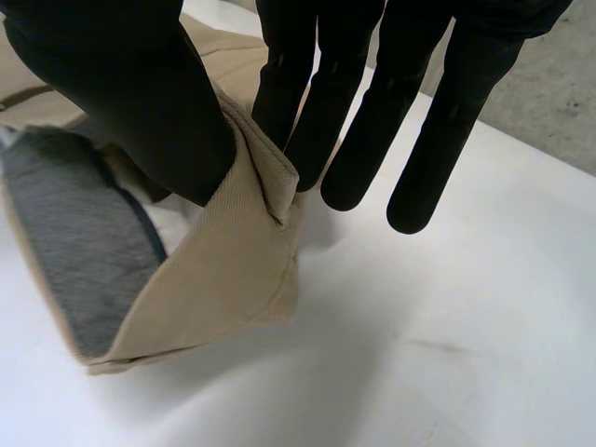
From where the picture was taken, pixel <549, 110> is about 53.7 cm away.
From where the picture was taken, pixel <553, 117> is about 53.8 cm away.
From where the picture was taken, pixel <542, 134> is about 55.5 cm away.
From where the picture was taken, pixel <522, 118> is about 56.3 cm away.
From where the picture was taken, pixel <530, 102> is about 54.9 cm away.
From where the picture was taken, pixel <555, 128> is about 54.1 cm away.
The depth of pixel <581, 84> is 50.3 cm.
